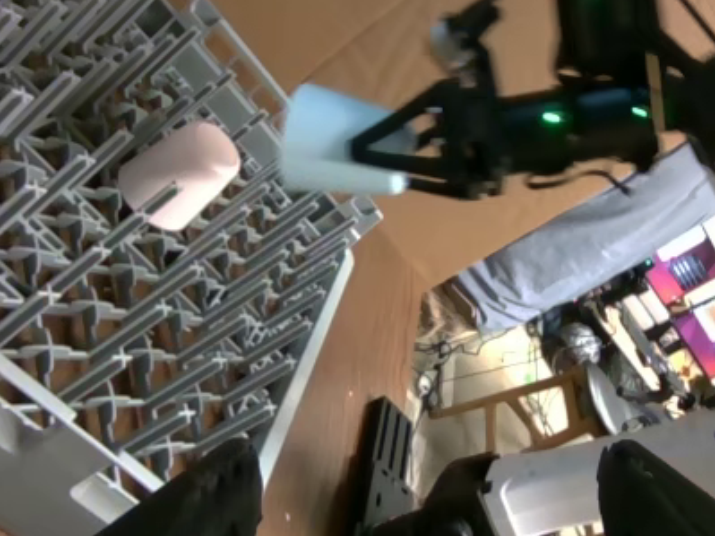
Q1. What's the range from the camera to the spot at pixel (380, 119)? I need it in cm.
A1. Relative to the camera, the spot at pixel (380, 119) sits at a depth of 40.0 cm.

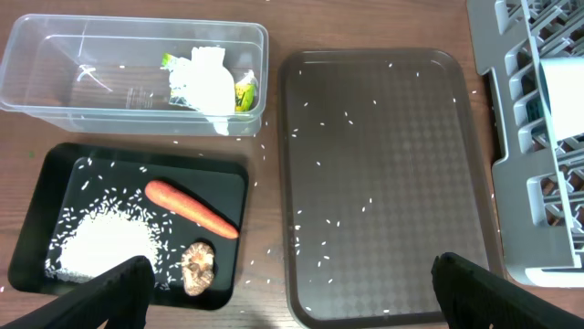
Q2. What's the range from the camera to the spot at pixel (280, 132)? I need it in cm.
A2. Relative to the camera, the spot at pixel (280, 132) sits at a depth of 44.8 cm.

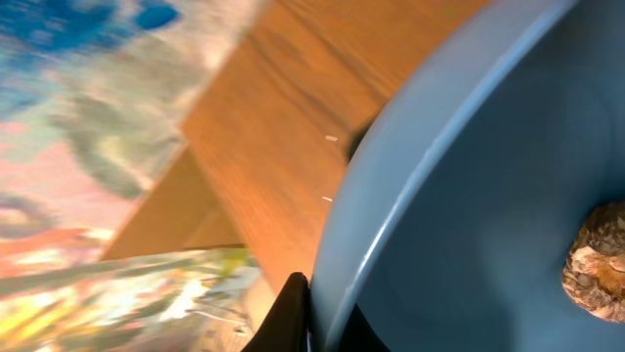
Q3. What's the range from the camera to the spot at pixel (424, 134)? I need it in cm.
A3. Relative to the camera, the spot at pixel (424, 134) sits at a depth of 6.0 cm.

